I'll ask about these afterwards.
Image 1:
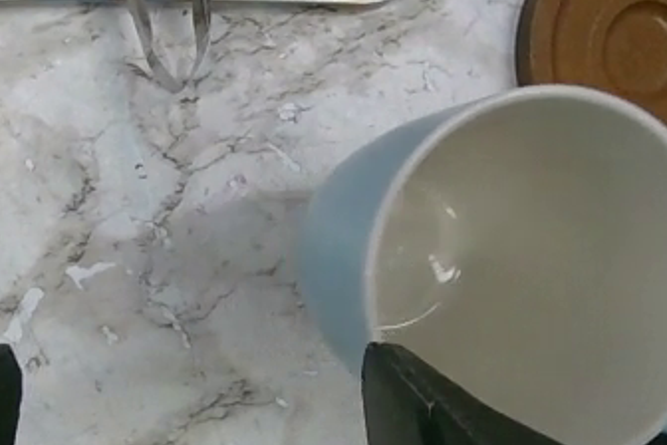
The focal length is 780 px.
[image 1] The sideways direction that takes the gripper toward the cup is right.
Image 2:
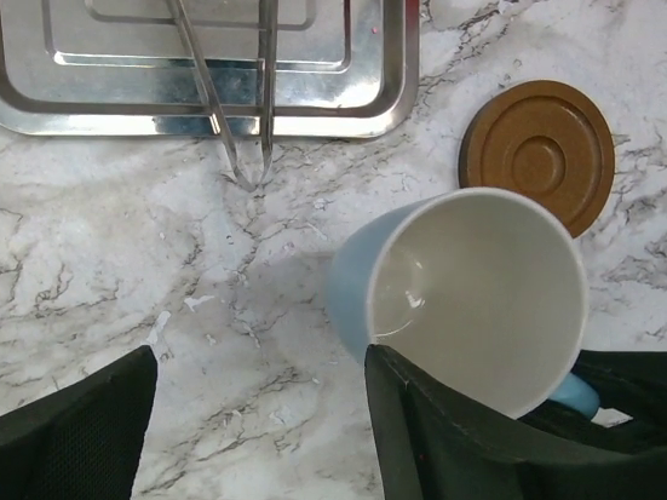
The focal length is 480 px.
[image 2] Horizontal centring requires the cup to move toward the left.
